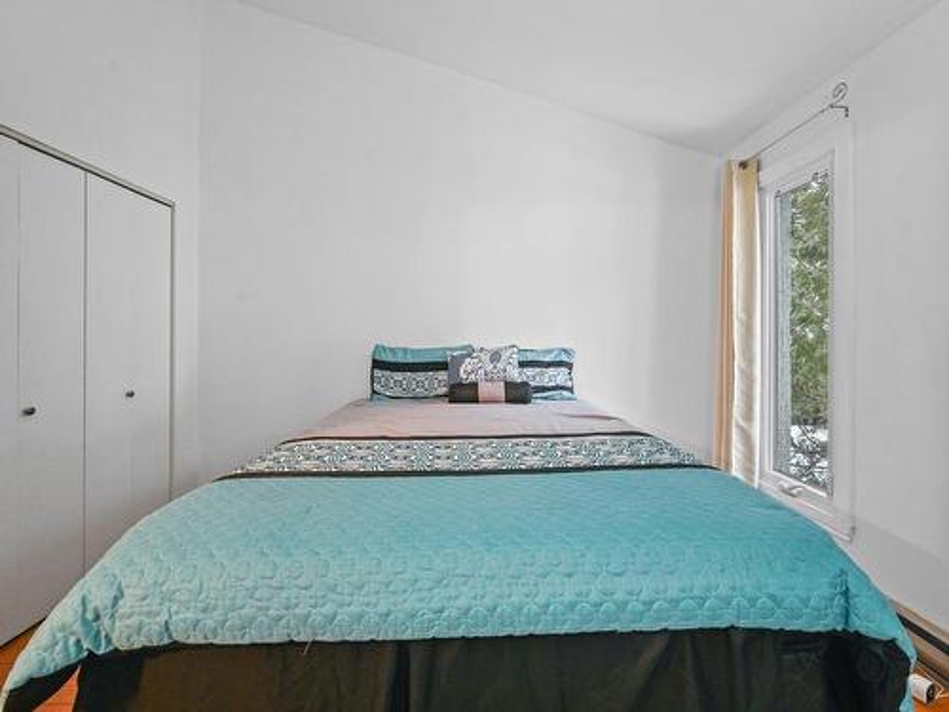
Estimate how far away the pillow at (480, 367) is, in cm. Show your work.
Edges: (448, 367), (518, 362)
Real span ≈ 37.9 cm
Span in pixels = √((518 - 448)² + (367 - 362)²) = 70 px
Focal length ≈ 550 px
Distance from the camera = focal length × real span / span in pixels = 550 × 37.9 / 70 = 297.8 cm
